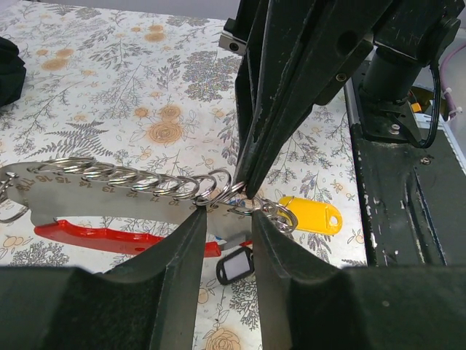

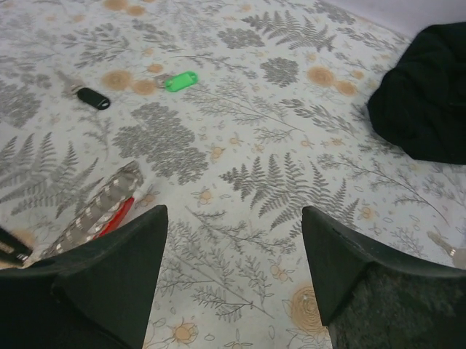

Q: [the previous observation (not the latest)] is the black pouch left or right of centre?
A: left
